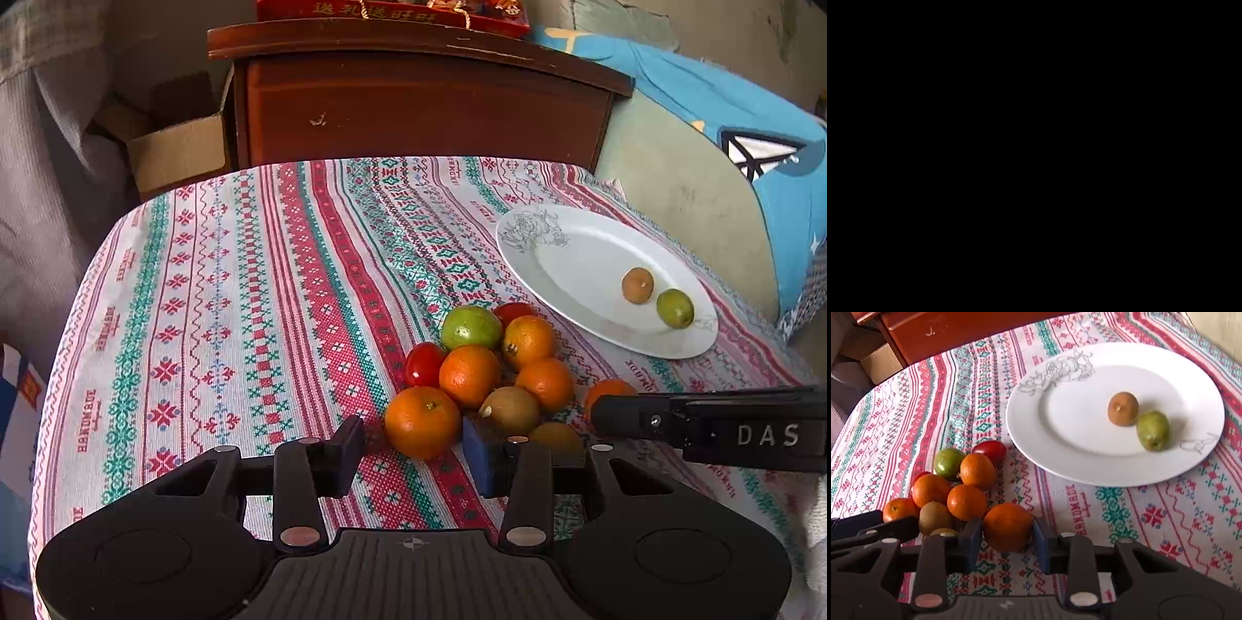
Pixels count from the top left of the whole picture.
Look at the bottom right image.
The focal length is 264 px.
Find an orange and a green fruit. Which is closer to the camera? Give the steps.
Orange: at (1007, 526), depth ≈ 13.7 cm
Green fruit: at (1153, 430), depth ≈ 16.4 cm
Depths: 13.7 < 16.4
Answer: orange
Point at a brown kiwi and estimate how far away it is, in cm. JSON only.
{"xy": [1122, 409], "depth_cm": 19.0}
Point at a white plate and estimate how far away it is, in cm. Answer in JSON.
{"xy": [1065, 442], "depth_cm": 21.1}
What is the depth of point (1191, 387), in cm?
19.8
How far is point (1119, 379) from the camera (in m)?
0.24
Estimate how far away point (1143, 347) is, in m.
0.25
